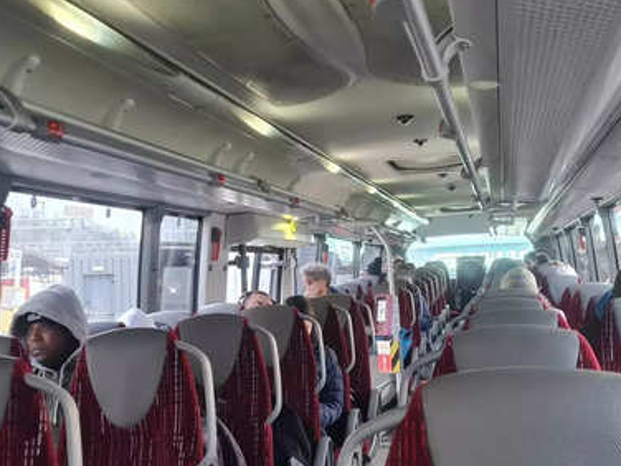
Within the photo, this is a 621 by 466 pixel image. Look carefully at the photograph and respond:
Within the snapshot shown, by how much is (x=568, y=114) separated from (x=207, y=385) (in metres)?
3.74

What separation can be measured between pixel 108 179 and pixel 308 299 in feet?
6.24

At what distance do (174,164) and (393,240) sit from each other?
15.0 metres

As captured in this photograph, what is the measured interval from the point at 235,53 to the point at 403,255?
19424mm

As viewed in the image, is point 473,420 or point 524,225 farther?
point 524,225

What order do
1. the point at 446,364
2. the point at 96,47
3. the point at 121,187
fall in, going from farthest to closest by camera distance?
the point at 121,187, the point at 96,47, the point at 446,364

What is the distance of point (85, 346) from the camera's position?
113 inches

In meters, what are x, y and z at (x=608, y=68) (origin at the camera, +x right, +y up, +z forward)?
(1.52, 0.83, 4.16)

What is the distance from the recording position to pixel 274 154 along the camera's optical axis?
27.5 feet

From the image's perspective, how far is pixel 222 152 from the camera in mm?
7184

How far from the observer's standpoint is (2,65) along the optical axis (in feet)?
13.3

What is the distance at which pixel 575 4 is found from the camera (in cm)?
321

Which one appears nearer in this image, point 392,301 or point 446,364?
point 446,364

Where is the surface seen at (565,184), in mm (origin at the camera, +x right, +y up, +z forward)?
(3480, 647, 10969)

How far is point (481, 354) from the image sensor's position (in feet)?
8.86

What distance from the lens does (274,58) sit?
17.0ft

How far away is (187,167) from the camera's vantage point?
18.0 ft

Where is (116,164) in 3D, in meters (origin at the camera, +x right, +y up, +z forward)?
(-1.28, 0.45, 5.10)

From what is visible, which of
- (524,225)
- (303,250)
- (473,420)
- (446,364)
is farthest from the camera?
(524,225)

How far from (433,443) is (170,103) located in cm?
465

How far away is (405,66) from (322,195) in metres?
5.84

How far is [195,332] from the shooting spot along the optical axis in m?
3.79

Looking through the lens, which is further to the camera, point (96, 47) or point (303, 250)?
point (303, 250)
